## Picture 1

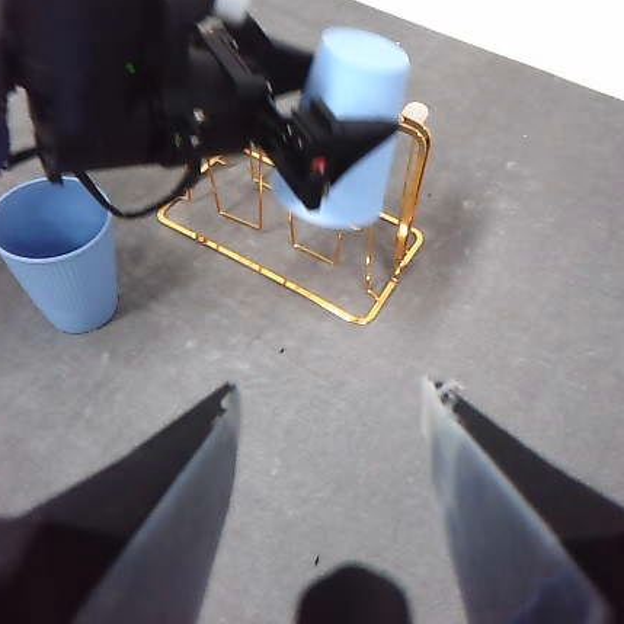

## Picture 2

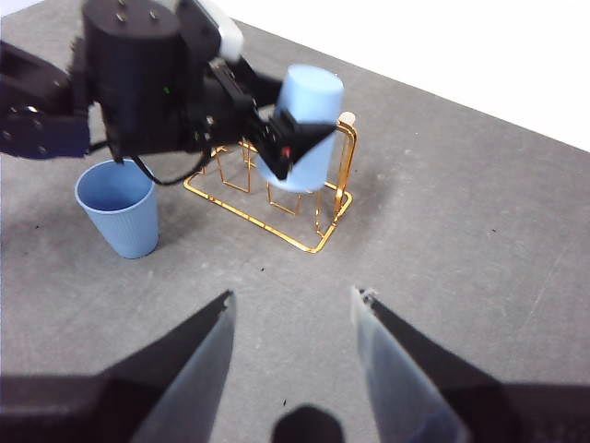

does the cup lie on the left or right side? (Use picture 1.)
Left.
